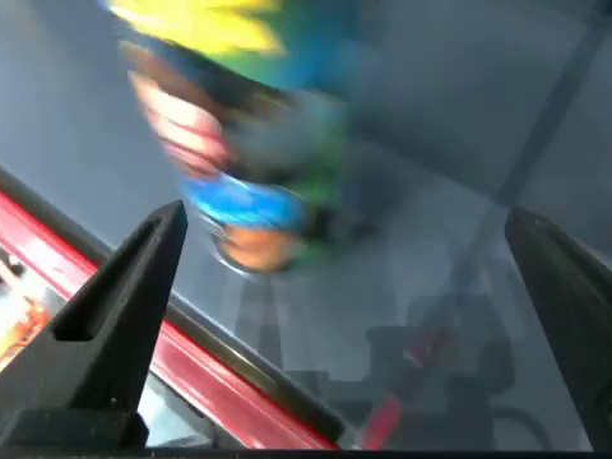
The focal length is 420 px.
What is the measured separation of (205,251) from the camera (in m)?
0.20

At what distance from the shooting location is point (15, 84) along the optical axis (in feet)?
0.87

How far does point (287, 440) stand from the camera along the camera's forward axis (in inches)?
6.35

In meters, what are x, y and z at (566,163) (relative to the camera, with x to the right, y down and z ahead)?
(0.149, -0.037, 0.230)

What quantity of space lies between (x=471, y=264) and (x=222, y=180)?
130mm

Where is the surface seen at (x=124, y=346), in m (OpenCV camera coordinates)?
(-0.036, 0.023, 0.084)

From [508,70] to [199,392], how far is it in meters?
0.26

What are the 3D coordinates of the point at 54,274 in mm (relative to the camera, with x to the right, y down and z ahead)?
(-119, 22, 202)

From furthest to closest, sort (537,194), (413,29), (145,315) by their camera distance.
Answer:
(413,29)
(537,194)
(145,315)

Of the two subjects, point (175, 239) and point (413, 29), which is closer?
point (175, 239)

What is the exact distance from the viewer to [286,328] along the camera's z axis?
184 mm

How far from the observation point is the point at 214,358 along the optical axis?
176mm

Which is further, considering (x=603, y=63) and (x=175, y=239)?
(x=603, y=63)

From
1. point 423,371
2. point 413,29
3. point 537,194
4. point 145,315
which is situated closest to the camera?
point 145,315

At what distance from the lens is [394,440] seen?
0.16m

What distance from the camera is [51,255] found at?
0.669 feet

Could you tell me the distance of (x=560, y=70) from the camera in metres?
0.26

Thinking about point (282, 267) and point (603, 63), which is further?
point (603, 63)

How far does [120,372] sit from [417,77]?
0.791 ft

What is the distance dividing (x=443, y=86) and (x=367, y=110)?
5.2 cm

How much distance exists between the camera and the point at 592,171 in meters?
0.23

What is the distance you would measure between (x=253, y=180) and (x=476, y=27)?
0.23 m

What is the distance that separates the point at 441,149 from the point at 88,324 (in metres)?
0.20
